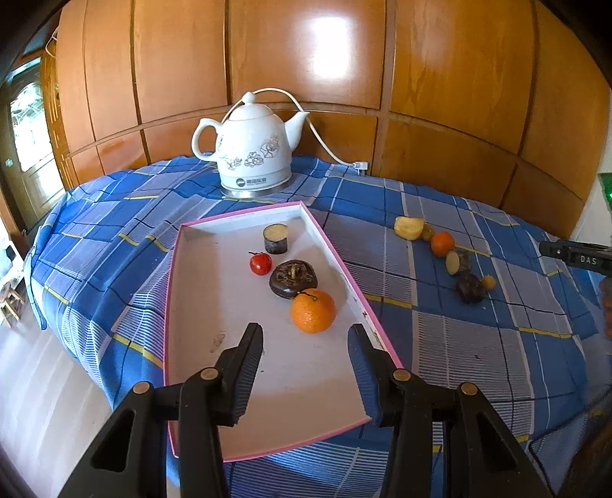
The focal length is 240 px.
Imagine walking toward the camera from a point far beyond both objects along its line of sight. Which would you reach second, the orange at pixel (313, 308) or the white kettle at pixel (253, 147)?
the orange

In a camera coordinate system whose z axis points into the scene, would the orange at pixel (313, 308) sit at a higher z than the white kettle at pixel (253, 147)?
no

